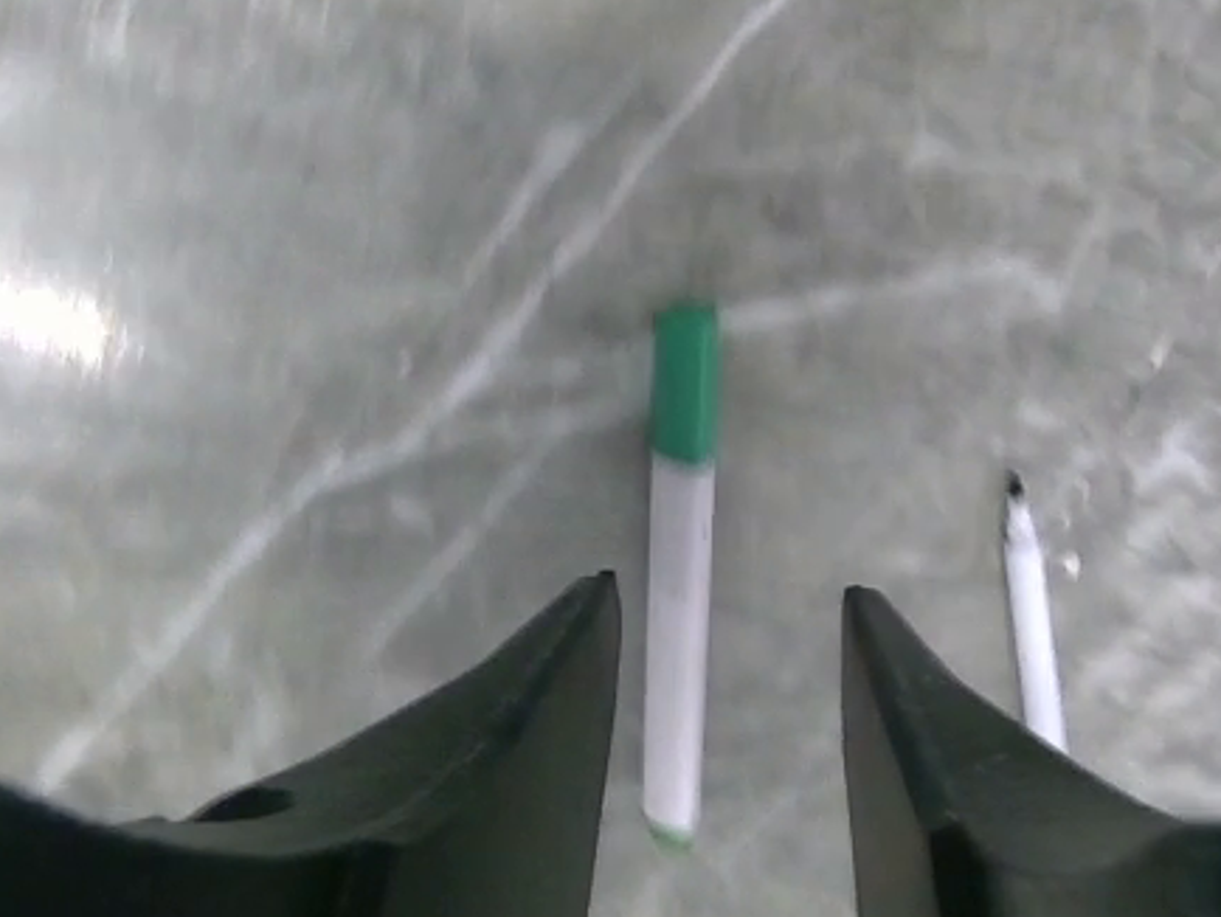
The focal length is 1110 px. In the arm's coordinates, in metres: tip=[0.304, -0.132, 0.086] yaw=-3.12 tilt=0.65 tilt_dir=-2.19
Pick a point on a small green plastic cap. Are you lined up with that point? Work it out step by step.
Small green plastic cap: at (682, 420)
Spot straight below the gripper: (585, 434)
Offset right in the image ≈ 0.017 m
Offset up in the image ≈ 0.004 m
Image right, in the arm's axes = (cos(yaw), sin(yaw)) = (cos(-3.12), sin(-3.12)) = (-1.000, -0.022)
Image up, in the arm's axes = (-sin(yaw), cos(yaw)) = (0.022, -1.000)
Move = offset right × image right + offset up × image up = 0.017 × (-1.000, -0.022) + 0.004 × (0.022, -1.000) = (-0.017, -0.004) m
New position = tip + move = (0.304, -0.132) + (-0.017, -0.004) = (0.287, -0.136) m
Length of the move = √((-0.017)² + (-0.004)²) = 0.017 m
Lined up (within 0.02 m)? 0.017 < 0.02, so yes
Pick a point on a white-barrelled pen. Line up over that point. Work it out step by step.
White-barrelled pen: at (1025, 575)
Spot straight below the gripper: (585, 434)
Offset right in the image ≈ 0.101 m
Offset up in the image ≈ -0.046 m
Image right, in the arm's axes = (cos(yaw), sin(yaw)) = (cos(-3.12), sin(-3.12)) = (-1.000, -0.022)
Image up, in the arm's axes = (-sin(yaw), cos(yaw)) = (0.022, -1.000)
Move = offset right × image right + offset up × image up = 0.101 × (-1.000, -0.022) + (-0.046) × (0.022, -1.000) = (-0.102, 0.044) m
New position = tip + move = (0.304, -0.132) + (-0.102, 0.044) = (0.202, -0.088) m
Length of the move = √((-0.102)² + 0.044²) = 0.111 m
Lined up already (within 0.02 m)? 0.111 ≥ 0.02, so no
